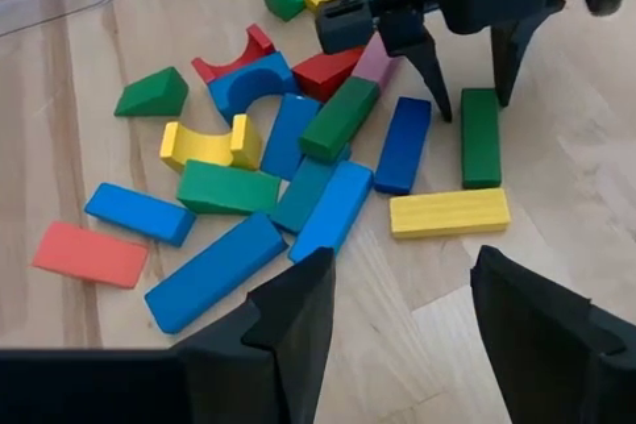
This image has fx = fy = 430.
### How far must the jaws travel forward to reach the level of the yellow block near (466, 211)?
5.7 inches

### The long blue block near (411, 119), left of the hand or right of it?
Right

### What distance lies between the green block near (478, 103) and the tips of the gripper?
8.4 inches

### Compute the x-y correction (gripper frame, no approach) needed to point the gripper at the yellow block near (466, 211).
1.9 inches right, 2.0 inches down

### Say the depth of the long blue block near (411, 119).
11.8 inches

